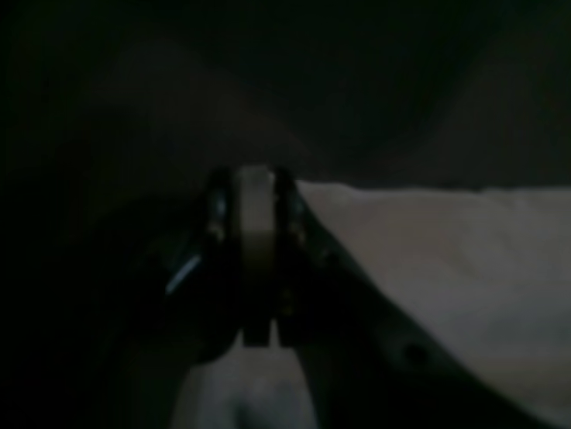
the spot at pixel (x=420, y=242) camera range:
16 centimeters
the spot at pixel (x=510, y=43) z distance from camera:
18 centimeters
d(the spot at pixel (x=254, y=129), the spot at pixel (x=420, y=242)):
8 centimeters
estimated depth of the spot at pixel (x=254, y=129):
16 centimeters
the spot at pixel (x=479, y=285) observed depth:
17 centimeters
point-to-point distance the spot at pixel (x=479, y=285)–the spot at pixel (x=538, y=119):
8 centimeters
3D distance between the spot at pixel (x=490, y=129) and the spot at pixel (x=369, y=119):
5 centimeters
